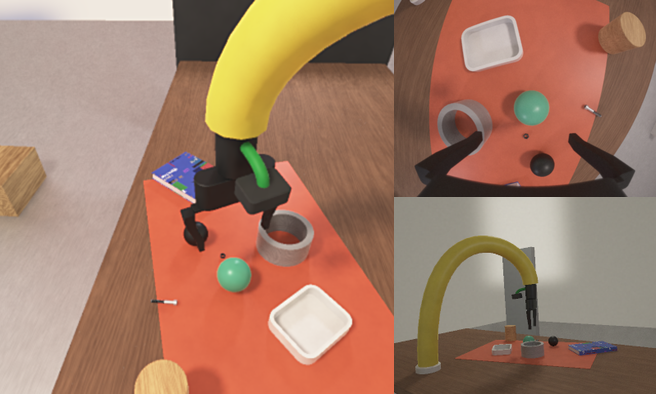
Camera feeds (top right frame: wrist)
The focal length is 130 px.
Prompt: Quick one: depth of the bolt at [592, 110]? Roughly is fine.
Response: Maybe 22 centimetres.

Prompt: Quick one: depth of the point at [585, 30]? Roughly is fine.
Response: Maybe 21 centimetres.

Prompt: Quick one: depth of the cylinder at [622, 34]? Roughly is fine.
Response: Maybe 14 centimetres.

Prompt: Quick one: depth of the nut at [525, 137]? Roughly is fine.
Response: Maybe 24 centimetres.

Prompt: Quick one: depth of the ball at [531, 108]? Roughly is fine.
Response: Maybe 18 centimetres.

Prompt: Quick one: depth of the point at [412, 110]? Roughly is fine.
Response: Maybe 26 centimetres.

